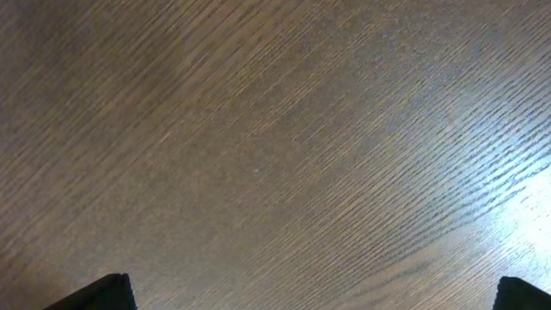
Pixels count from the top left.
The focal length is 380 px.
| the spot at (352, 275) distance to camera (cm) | 23.7 |
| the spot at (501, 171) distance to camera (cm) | 21.7 |
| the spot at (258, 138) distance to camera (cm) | 21.4 |
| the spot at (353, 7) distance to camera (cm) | 19.5 |
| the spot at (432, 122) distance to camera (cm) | 21.0 |
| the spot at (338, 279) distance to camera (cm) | 23.7 |
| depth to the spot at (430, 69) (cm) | 20.2 |
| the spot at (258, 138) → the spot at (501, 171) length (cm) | 14.8 |
